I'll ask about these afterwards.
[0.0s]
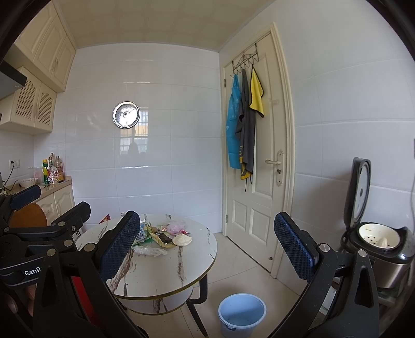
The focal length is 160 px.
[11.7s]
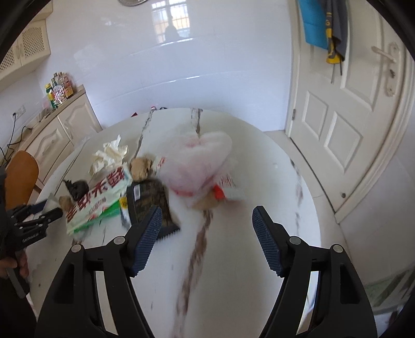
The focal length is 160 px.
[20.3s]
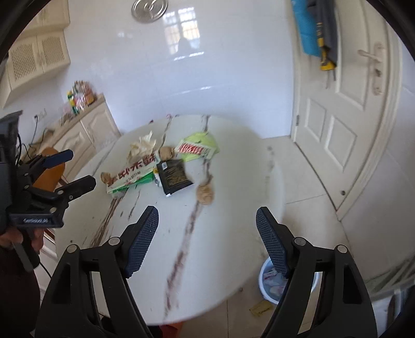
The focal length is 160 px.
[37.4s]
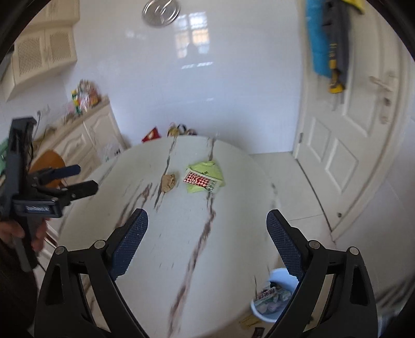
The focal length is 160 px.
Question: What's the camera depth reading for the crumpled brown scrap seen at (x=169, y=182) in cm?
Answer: Around 32.4cm.

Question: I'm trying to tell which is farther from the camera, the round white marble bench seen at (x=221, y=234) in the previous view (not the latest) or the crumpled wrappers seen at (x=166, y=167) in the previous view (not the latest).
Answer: The crumpled wrappers is farther.

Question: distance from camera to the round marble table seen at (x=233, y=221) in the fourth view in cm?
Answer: I'd say 24.4cm.

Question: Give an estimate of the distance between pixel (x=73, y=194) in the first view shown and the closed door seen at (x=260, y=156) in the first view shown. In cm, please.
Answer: I'd say 171.3cm.

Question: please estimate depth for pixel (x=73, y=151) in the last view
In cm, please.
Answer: Maybe 79.7cm.

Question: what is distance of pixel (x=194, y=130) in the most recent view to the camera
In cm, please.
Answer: It's roughly 129.6cm from the lens.

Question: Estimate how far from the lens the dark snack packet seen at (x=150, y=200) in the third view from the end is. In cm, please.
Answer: The dark snack packet seen at (x=150, y=200) in the third view from the end sits about 16.4cm away.

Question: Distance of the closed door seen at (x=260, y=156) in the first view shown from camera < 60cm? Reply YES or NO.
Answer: NO

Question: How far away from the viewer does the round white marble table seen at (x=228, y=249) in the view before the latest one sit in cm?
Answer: 16.0cm from the camera.

